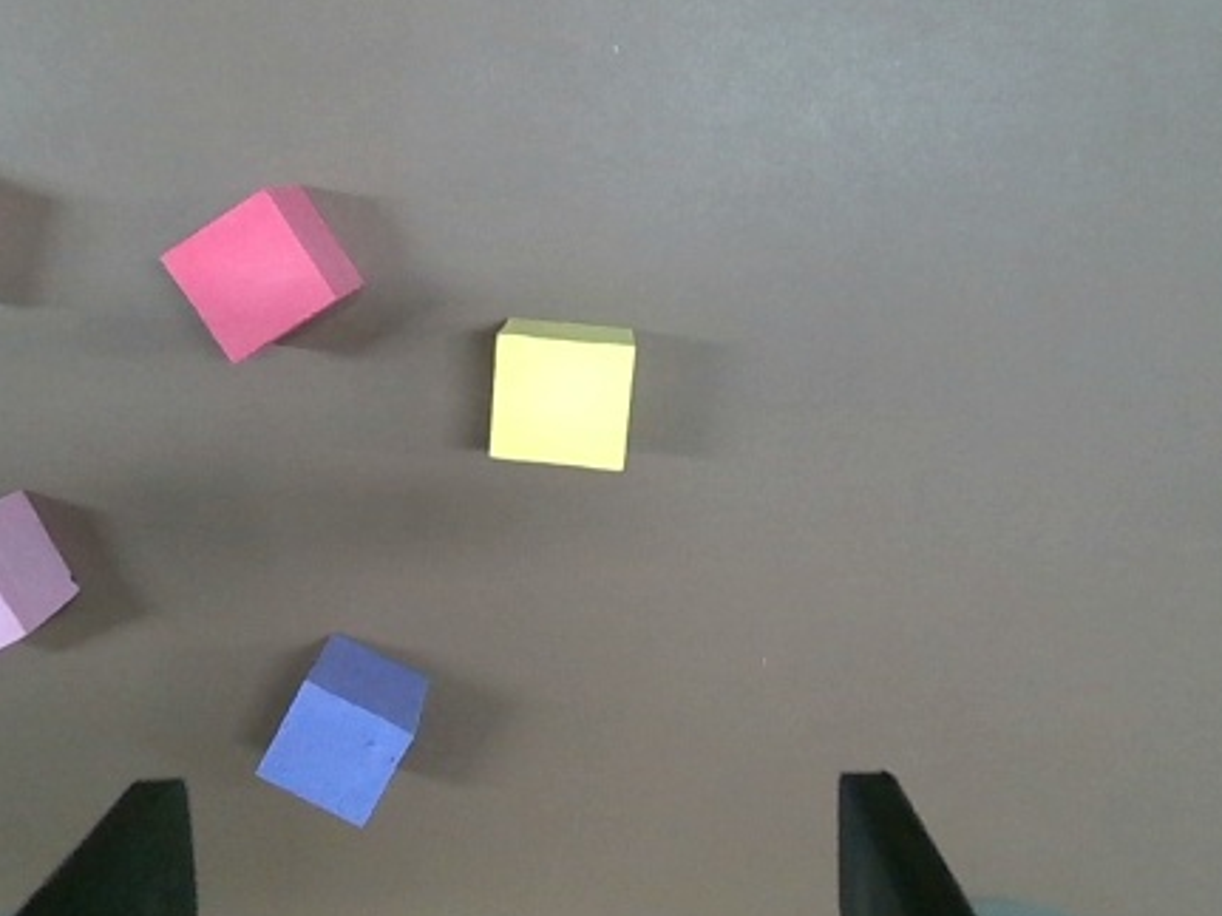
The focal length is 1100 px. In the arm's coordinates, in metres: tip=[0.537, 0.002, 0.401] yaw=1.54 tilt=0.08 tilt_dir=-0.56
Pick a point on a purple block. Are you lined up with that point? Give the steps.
Purple block: pixel (347, 733)
Spot straight below the gripper: (588, 382)
Error right in the image ≈ -0.122 m
Error up in the image ≈ -0.173 m
Image right, in the arm's axes = (cos(yaw), sin(yaw)) = (cos(1.54), sin(1.54)) = (0.031, 1.000)
Image up, in the arm's axes = (-sin(yaw), cos(yaw)) = (-1.000, 0.031)
Move = error right · image right + error up · image up = -0.122 · (0.031, 1.000) + (-0.173) · (-1.000, 0.031) = (0.169, -0.127) m
Target = tip + move = (0.537, 0.002) + (0.169, -0.127) = (0.706, -0.125) m
Length of the move = √(0.169² + (-0.127)²) = 0.211 m
Lined up (within 0.02 m)? 0.211 ≥ 0.02, so no
